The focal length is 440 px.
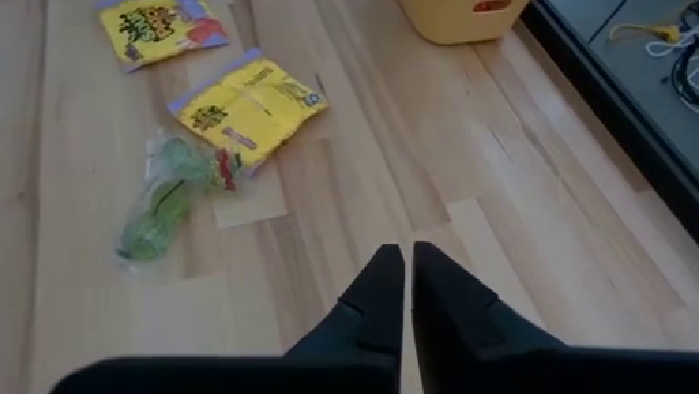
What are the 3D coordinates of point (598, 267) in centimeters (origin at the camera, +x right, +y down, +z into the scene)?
(15.3, 4.3, 27.0)

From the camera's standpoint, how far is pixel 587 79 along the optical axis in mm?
345

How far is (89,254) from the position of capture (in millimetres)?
239

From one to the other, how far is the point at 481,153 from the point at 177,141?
19.8cm

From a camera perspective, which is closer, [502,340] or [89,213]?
[502,340]

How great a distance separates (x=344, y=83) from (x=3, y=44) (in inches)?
9.56

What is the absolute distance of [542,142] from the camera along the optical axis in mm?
319

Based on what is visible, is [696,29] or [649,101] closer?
[649,101]

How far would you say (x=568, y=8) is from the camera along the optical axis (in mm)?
1897

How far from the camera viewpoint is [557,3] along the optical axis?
75.24 inches

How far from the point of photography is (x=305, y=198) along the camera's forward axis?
272 mm

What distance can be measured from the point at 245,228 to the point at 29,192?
0.125 m

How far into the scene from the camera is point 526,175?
11.89 inches

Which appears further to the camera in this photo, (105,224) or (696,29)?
(696,29)

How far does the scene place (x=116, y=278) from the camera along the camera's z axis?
0.234 m

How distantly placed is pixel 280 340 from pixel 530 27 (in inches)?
13.33

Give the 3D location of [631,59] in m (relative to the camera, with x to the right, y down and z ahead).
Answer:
(1.142, -0.557, 1.758)
